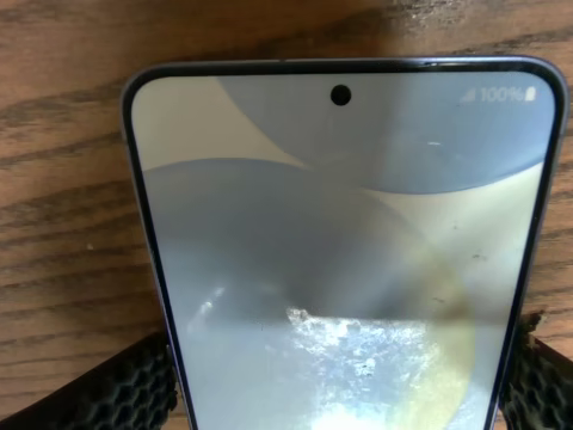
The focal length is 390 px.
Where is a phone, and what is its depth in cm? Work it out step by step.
Location: (342, 177)
Endpoints: (148, 243), (535, 243)
Size in the image = 535 - 148 = 387 px
Physical size ≈ 7.5 cm
Depth = focal length * physical size / size in the image = 390 * 7.5 / 387 = 7.6 cm
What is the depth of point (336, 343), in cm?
8.5
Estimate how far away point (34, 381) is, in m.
0.101
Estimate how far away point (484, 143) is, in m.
0.066
